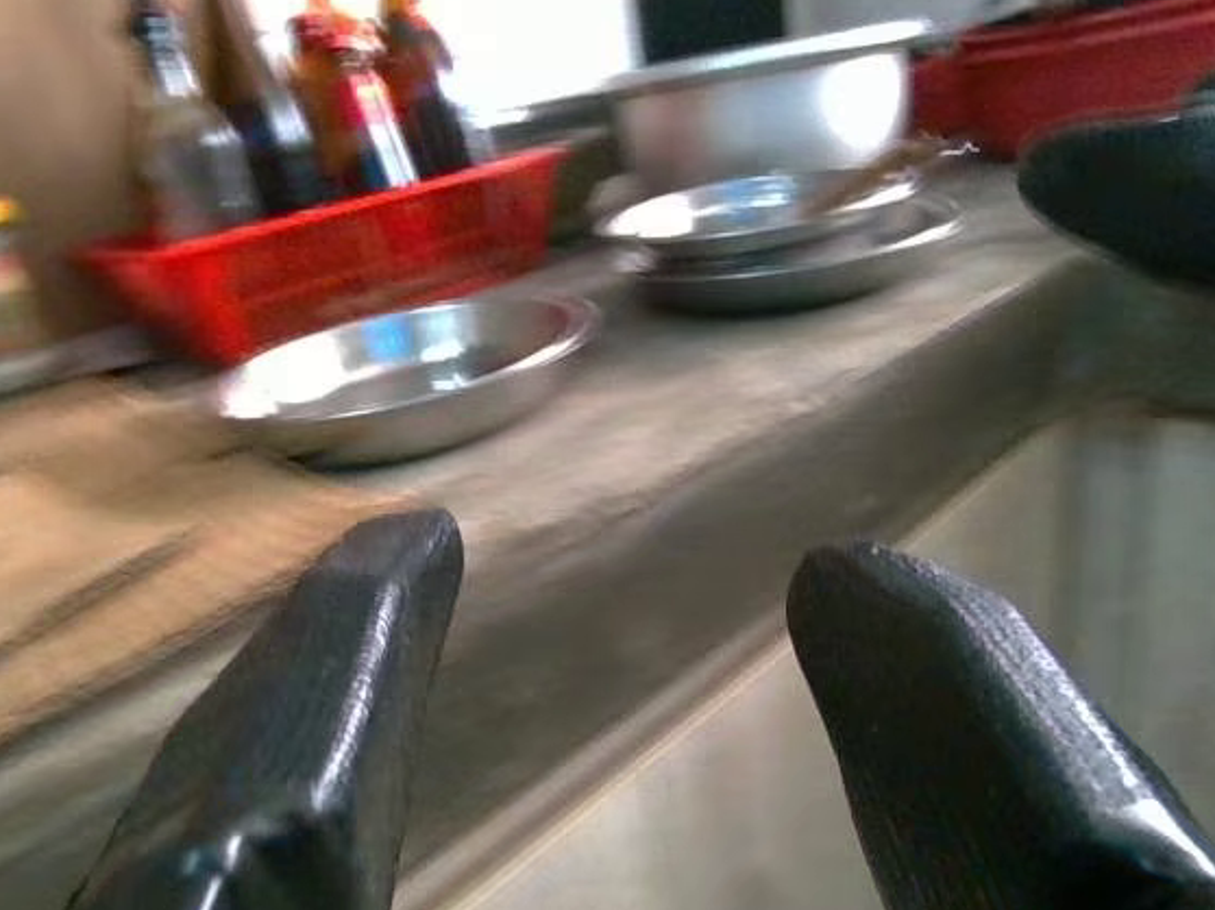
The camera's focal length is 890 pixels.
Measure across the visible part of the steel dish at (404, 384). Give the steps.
True span ≈ 15.0 cm
Endpoints: (230, 428), (587, 339)
Span in the image = √((587 − 230)² + (428 − 339)²) = 368 px
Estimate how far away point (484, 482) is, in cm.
31.1
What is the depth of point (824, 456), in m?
0.334
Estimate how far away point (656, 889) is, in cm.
33.5
